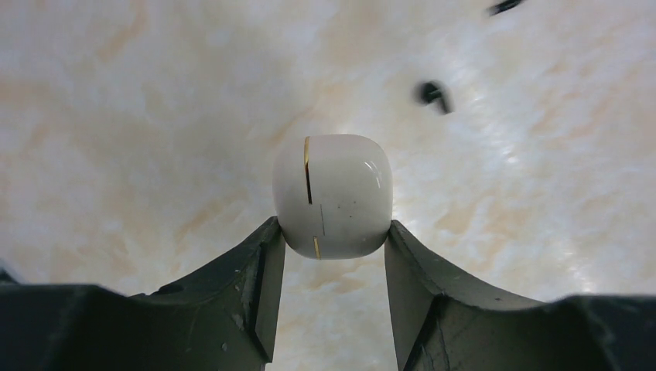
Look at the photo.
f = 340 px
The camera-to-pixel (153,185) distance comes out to 27 centimetres.
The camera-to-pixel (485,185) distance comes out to 29 centimetres.
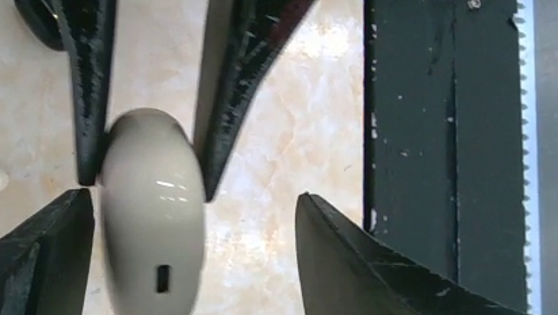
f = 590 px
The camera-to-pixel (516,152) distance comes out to 45 centimetres.
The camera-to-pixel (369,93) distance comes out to 42 centimetres.
